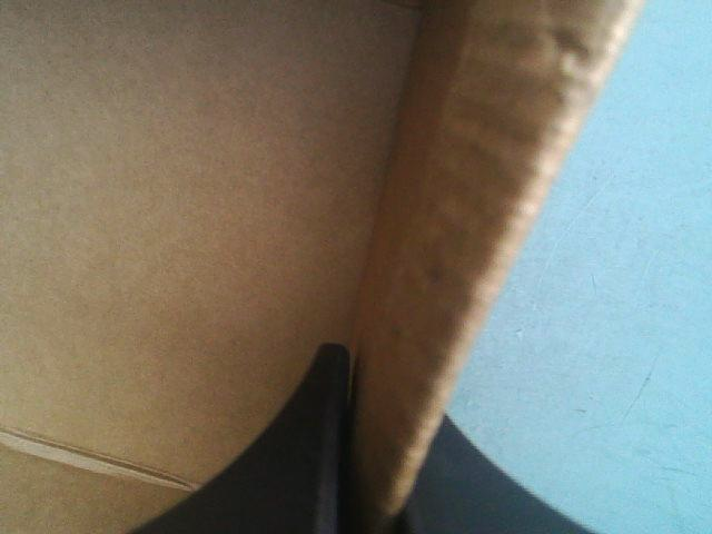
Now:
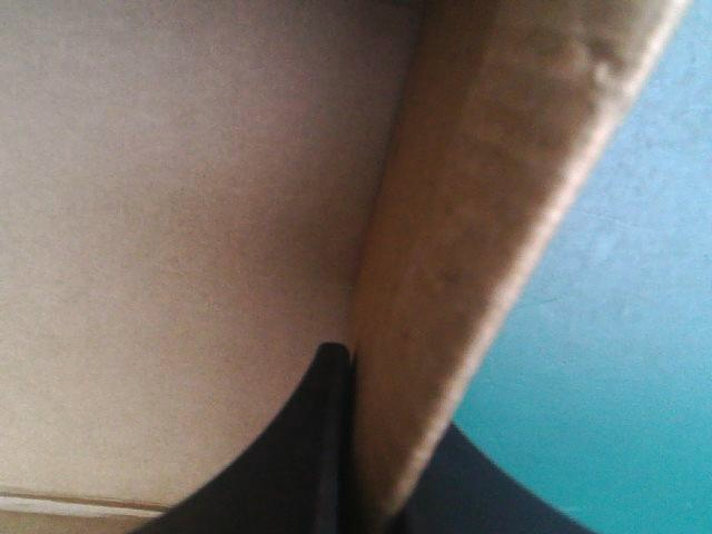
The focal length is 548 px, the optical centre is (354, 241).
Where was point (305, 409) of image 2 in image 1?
on the gripper
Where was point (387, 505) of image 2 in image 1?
on the gripper
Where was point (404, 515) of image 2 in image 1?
on the gripper
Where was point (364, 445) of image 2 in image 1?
on the gripper
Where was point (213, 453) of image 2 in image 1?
hidden
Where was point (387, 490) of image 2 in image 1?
on the gripper
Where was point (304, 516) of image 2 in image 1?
on the gripper
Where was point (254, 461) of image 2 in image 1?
on the gripper
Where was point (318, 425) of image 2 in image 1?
on the gripper
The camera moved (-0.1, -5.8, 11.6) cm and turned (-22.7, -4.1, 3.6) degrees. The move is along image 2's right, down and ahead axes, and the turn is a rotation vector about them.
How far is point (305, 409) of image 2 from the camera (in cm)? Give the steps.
In image 1: it moves with the camera, so can't triangulate
Depth by eye: about 9.0 cm
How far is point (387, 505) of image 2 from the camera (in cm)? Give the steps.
In image 1: it moves with the camera, so can't triangulate
Depth by eye: about 7.5 cm
